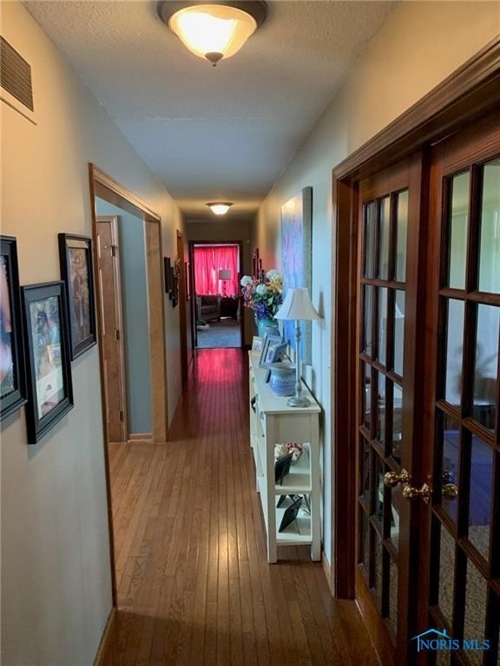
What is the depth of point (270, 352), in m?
3.48
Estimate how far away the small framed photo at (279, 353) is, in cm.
324.0
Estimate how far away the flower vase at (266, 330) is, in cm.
405.9
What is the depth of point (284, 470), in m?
2.69
